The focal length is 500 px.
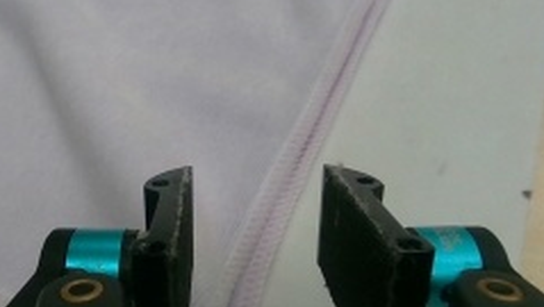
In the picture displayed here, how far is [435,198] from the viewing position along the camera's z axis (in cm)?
16.0

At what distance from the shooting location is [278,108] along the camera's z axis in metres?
0.189

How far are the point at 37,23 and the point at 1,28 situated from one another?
0.021 metres

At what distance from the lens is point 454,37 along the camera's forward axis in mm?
204

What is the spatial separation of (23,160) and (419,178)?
145 mm

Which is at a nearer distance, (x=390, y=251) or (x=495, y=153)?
(x=390, y=251)

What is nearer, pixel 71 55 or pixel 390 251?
pixel 390 251

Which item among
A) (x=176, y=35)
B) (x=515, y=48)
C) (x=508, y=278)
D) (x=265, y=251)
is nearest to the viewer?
(x=508, y=278)

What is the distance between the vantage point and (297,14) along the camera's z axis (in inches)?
8.72

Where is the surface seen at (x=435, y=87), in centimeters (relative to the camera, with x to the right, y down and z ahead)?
(5.8, -2.3, 18.9)

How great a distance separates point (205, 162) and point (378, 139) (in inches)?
2.36

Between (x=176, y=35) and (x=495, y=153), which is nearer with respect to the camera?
(x=495, y=153)

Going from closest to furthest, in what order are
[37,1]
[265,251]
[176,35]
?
[265,251] < [176,35] < [37,1]

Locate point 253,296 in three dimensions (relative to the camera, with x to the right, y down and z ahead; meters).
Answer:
(-0.005, 0.042, 0.143)

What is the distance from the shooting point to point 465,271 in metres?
0.074

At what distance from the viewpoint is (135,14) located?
23.4cm

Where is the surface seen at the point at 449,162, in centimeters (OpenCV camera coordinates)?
(5.6, 0.3, 16.8)

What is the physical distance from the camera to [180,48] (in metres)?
0.215

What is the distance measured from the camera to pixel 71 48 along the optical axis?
223 mm

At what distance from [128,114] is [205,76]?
3.5 centimetres

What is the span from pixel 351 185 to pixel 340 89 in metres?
0.104

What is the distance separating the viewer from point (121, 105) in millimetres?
196

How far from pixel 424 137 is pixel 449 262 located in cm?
10.4
